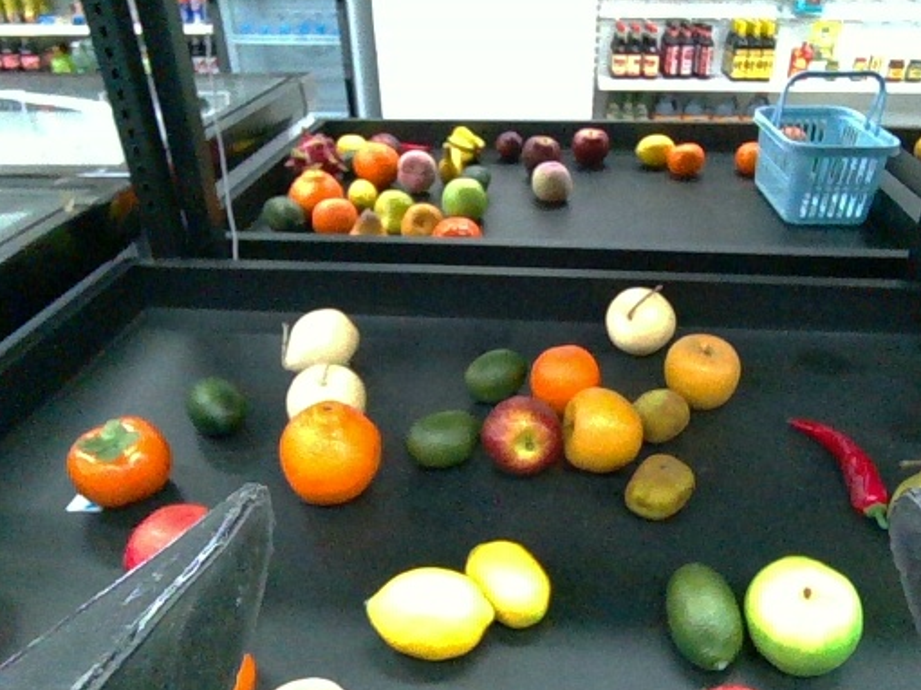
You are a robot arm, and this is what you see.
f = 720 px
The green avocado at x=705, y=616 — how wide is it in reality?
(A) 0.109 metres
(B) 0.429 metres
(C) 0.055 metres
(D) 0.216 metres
C
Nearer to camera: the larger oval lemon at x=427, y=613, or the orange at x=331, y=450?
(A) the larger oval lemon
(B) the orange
A
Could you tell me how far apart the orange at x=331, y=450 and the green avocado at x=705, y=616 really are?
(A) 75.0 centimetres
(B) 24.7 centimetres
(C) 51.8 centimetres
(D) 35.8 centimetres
D
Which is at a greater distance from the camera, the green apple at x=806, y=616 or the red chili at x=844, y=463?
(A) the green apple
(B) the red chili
B
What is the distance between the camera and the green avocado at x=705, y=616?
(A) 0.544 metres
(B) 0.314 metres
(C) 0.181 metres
A
